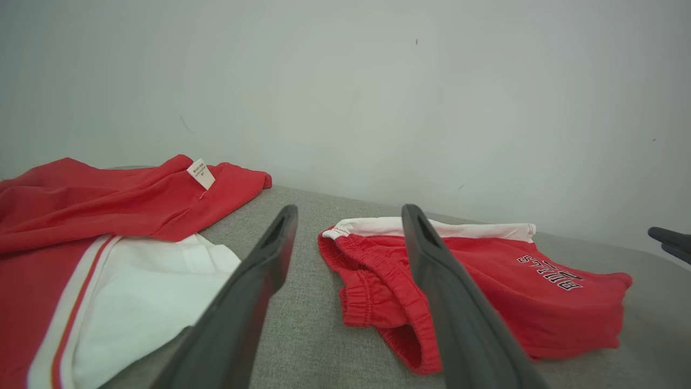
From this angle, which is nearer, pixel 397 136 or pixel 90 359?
pixel 90 359

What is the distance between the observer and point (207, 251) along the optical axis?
0.219 meters

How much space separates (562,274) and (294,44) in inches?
19.23

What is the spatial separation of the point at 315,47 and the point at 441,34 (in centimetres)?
21.6

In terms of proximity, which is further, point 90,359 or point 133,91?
point 133,91

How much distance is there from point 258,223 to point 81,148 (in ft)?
1.730

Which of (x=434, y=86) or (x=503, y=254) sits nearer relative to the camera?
(x=503, y=254)

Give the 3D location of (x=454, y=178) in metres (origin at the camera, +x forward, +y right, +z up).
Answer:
(0.549, 0.232, 0.020)

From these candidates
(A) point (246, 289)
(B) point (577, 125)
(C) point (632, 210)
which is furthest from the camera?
(C) point (632, 210)

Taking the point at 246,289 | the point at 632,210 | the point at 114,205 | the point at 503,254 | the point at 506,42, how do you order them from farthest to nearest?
the point at 632,210, the point at 506,42, the point at 503,254, the point at 114,205, the point at 246,289

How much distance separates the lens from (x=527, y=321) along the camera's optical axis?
0.182 metres

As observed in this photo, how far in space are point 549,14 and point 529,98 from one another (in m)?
0.139

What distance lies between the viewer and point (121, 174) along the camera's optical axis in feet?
1.031

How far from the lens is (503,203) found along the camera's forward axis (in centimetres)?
57.3

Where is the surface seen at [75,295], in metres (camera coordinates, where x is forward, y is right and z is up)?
(0.153, -0.163, -0.066)

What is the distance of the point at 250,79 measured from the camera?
0.474 m

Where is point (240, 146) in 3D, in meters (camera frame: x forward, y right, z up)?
(0.523, -0.204, 0.081)

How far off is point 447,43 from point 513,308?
1.403 feet

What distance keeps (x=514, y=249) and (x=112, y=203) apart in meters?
0.404

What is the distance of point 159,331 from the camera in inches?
5.95

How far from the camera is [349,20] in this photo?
43.5cm

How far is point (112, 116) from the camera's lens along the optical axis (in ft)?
1.644

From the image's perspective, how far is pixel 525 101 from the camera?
0.484 m
